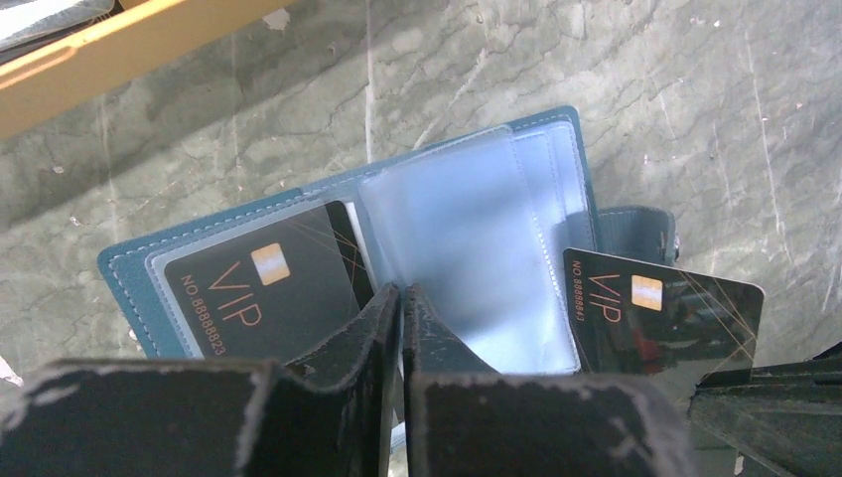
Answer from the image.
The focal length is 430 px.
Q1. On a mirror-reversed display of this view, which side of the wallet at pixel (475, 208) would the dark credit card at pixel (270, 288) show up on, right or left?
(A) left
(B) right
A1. (B) right

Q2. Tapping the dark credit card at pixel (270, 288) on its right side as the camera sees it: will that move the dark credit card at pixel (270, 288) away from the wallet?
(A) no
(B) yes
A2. (B) yes

